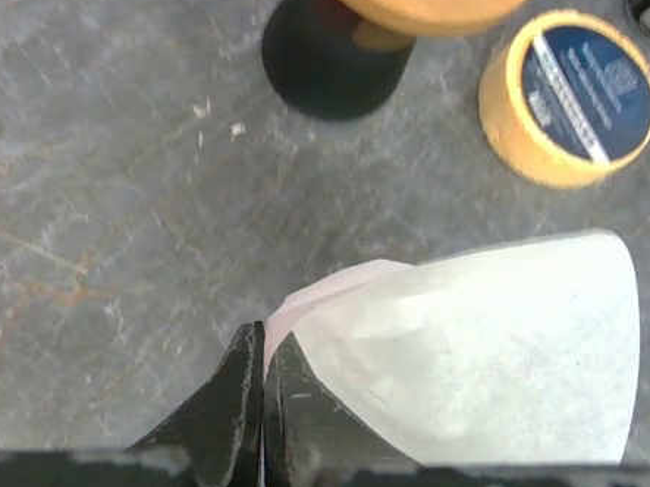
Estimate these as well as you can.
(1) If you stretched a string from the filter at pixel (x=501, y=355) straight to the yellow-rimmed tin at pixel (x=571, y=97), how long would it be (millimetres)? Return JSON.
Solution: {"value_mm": 295}
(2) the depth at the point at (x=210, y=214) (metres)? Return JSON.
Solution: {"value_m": 0.366}
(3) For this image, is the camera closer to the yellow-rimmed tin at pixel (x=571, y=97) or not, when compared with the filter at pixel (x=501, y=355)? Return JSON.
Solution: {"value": false}
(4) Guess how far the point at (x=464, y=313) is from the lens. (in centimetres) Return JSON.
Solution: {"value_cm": 15.2}
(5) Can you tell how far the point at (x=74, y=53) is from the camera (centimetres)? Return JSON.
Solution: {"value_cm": 36.5}
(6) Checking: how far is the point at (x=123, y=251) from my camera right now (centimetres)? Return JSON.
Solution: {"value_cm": 34.7}
